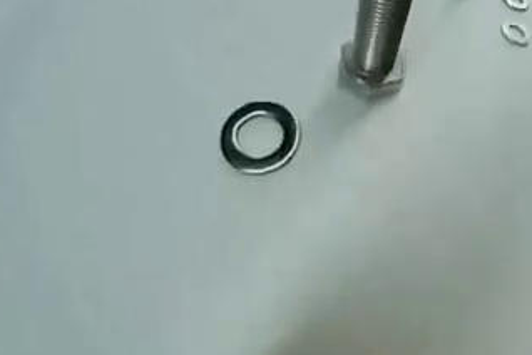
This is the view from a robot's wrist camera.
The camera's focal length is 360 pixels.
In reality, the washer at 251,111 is 3.6 centimetres wide.
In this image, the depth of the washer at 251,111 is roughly 15.7 centimetres.
